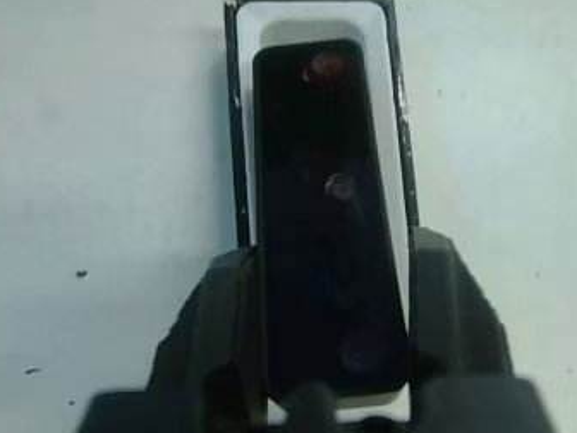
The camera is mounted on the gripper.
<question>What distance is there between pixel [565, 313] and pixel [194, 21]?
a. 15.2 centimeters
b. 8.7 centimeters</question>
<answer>a.</answer>
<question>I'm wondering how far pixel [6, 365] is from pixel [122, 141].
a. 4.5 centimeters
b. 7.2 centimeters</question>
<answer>b.</answer>
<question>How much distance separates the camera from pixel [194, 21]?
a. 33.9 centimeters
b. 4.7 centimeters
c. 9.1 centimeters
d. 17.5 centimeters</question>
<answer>d.</answer>
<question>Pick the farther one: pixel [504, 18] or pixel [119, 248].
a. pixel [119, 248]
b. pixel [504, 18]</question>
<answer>b.</answer>
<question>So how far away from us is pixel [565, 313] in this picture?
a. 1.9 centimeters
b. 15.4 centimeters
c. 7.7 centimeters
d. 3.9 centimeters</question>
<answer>b.</answer>
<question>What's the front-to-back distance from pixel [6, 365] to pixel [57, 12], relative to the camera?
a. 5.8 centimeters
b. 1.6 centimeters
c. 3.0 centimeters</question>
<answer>c.</answer>
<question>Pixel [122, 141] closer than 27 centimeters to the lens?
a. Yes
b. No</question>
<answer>a.</answer>
